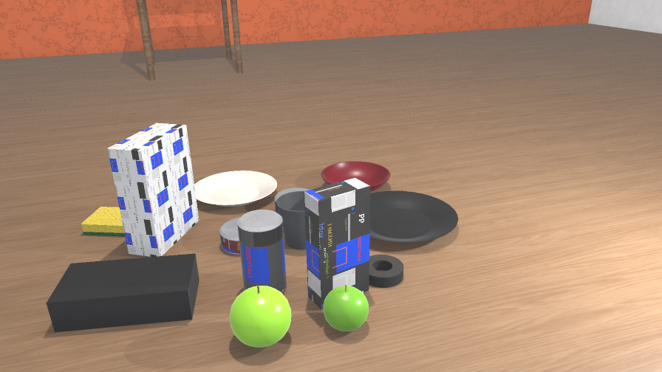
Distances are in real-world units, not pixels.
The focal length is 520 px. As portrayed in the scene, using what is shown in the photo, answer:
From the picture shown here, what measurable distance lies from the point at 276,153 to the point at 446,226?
0.57m

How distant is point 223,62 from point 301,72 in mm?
501

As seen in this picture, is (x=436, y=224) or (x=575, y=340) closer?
(x=575, y=340)

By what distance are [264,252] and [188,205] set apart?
0.29m

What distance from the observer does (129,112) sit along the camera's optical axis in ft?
5.77

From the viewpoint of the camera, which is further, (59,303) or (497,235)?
(497,235)

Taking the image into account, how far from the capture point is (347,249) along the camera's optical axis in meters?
0.74

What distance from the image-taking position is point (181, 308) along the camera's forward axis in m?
0.73

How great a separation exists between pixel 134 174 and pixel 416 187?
59.8 cm

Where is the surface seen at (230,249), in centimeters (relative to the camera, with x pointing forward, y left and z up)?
(89.3, 17.4, -10.9)

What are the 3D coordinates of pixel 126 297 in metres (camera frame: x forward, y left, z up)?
(0.708, 0.280, -0.152)

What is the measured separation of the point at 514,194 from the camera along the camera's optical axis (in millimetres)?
1106

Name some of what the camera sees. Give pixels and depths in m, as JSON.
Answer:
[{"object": "can", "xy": [262, 249], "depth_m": 0.741}, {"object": "bowl", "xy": [357, 171], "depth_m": 1.199}, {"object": "box", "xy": [125, 293], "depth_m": 0.711}]

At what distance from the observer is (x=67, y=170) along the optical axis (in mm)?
1278

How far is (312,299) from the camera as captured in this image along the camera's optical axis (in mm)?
768

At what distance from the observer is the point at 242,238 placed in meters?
0.74

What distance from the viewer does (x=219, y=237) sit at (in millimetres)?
955

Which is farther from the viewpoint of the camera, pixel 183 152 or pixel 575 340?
pixel 183 152
